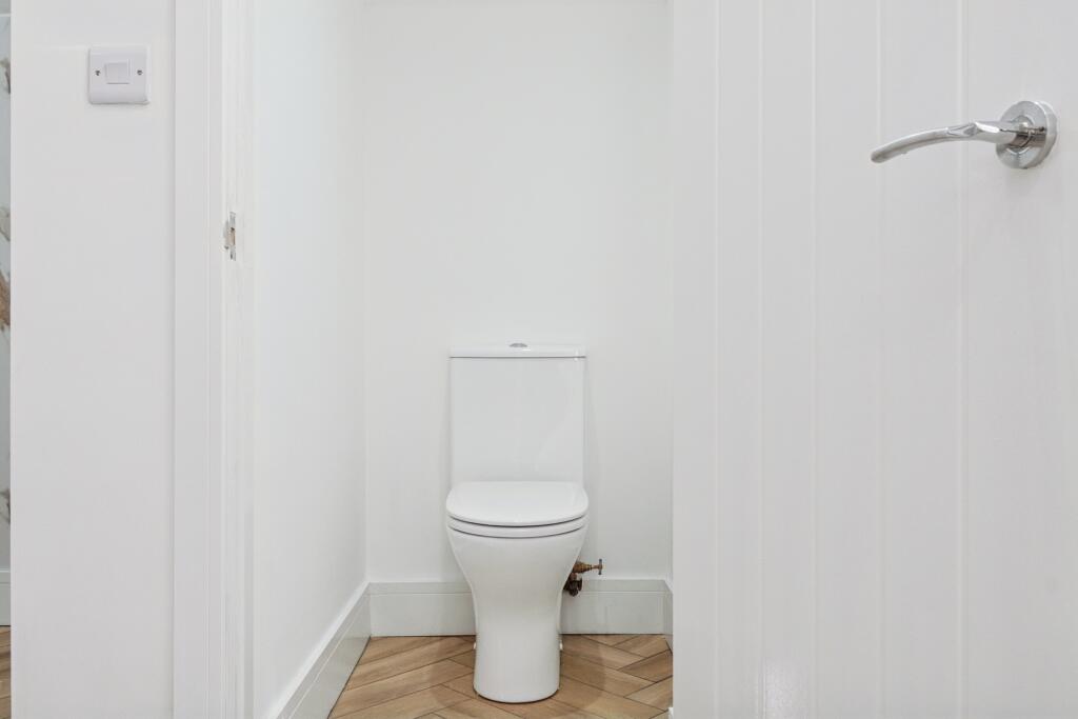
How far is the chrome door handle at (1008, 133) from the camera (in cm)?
75.7
